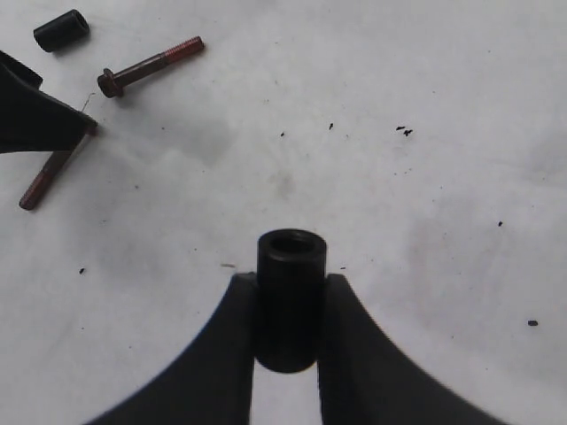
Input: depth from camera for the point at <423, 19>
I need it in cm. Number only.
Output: 25.9
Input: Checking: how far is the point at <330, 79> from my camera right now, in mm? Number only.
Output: 262
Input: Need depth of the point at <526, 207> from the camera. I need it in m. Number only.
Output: 0.224
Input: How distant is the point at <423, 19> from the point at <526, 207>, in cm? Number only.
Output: 12.3
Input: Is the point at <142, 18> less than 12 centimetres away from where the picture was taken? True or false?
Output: false
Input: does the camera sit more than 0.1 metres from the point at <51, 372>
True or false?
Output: true
